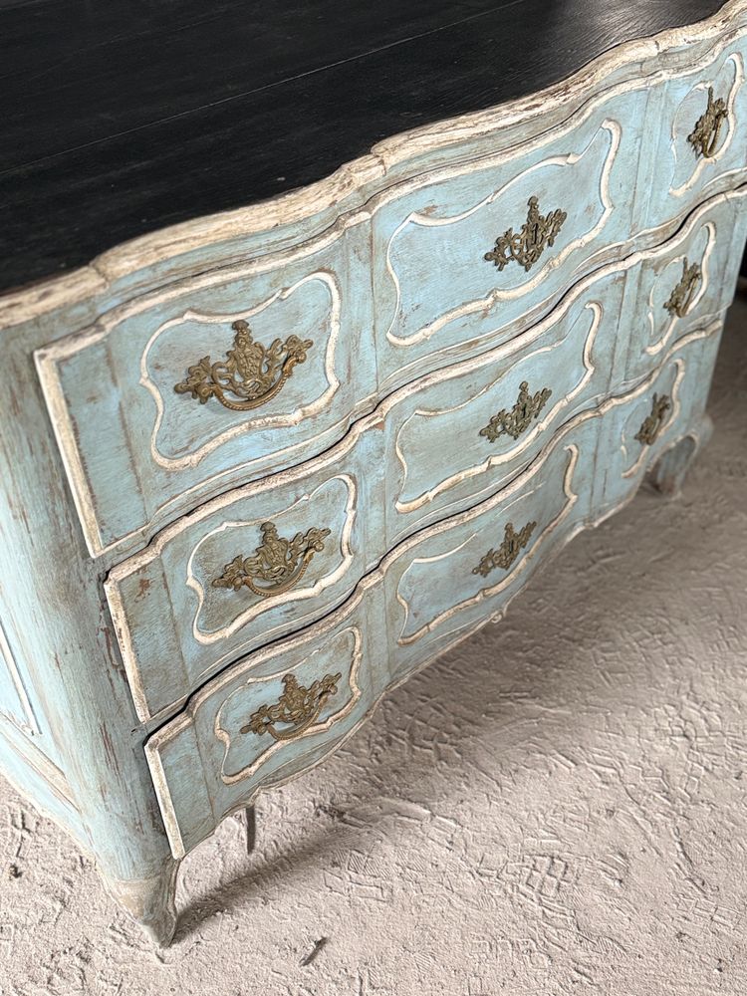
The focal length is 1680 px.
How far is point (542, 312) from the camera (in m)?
1.946
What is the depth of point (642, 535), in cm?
253.3
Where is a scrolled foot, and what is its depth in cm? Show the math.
Position in the image: (149, 901)
Edge pixels: (134, 878), (172, 938)
Apparent size = √((172 − 134)² + (938 − 878)²) = 71 px
Real size ≈ 8.0 cm
Depth = focal length × real size ÷ apparent size = 1680 × 8.0 ÷ 71 = 189.3 cm
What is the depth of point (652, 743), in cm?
220.4
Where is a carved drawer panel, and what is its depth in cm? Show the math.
Position in the image: (412, 605)
Edge pixels: (161, 808), (719, 330)
Apparent size = √((719 − 161)² + (808 − 330)²) = 735 px
Real size ≈ 87.7 cm
Depth = focal length × real size ÷ apparent size = 1680 × 87.7 ÷ 735 = 200.5 cm
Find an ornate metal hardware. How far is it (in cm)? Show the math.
Position in the image: (245, 371)
Edge pixels: (177, 393), (313, 345)
Apparent size = √((313 − 177)² + (393 − 345)²) = 144 px
Real size ≈ 14.0 cm
Depth = focal length × real size ÷ apparent size = 1680 × 14.0 ÷ 144 = 163.3 cm
